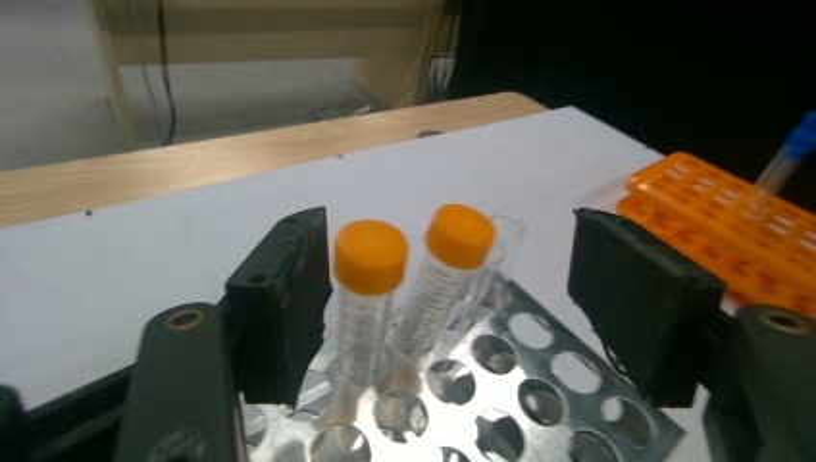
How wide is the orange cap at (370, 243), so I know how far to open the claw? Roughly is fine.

2 cm

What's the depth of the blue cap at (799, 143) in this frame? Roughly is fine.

29 cm

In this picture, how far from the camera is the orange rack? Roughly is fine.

35 cm

